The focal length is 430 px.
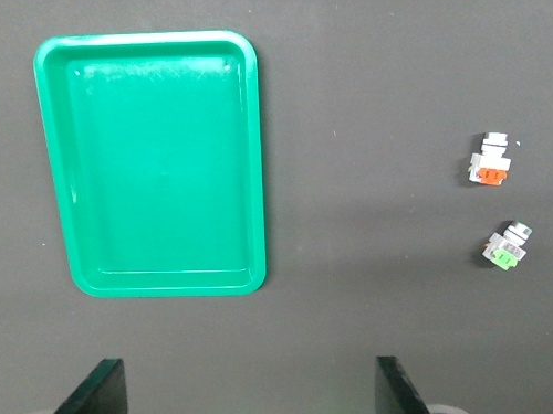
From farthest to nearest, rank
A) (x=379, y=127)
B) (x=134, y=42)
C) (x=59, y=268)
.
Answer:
(x=59, y=268)
(x=379, y=127)
(x=134, y=42)

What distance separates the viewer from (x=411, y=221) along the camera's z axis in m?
0.573

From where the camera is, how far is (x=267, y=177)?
563 millimetres

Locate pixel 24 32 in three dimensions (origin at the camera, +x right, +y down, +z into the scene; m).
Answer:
(-0.305, -0.212, 0.526)

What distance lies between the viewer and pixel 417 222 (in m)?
0.574

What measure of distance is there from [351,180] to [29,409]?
2.022 ft

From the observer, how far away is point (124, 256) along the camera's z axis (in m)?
0.595

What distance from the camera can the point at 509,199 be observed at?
56.3 cm

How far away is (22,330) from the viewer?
2.067 ft

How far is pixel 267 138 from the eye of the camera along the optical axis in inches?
21.67

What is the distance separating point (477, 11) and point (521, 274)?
1.149ft

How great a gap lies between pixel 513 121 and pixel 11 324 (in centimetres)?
75.2

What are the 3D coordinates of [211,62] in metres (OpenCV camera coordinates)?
(-0.079, -0.176, 0.528)

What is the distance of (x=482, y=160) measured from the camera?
52.5cm

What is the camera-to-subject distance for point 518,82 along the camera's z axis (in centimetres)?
52.6

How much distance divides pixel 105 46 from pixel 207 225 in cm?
25.0

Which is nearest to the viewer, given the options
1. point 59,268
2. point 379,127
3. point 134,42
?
point 134,42

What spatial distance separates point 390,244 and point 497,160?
0.168 metres

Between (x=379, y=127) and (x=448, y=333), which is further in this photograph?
(x=448, y=333)

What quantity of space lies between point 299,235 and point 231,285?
0.113 meters

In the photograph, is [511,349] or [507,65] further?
[511,349]

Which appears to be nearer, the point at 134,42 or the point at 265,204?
the point at 134,42

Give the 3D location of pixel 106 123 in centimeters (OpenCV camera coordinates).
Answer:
(-21.6, -10.7, 54.9)
